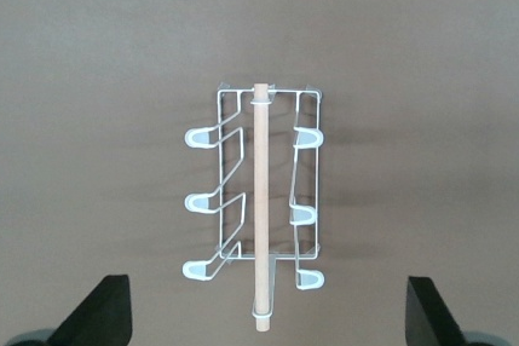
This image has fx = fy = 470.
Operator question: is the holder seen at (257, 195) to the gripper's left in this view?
Yes
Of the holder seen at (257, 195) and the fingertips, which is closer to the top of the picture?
The holder seen at (257, 195) is nearer the top of the picture than the fingertips.
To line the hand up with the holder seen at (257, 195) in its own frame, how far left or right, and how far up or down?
You'd move 2.9 centimeters left and 2.9 centimeters down.
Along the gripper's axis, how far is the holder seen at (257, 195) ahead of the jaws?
Estimated 28.8 centimeters.
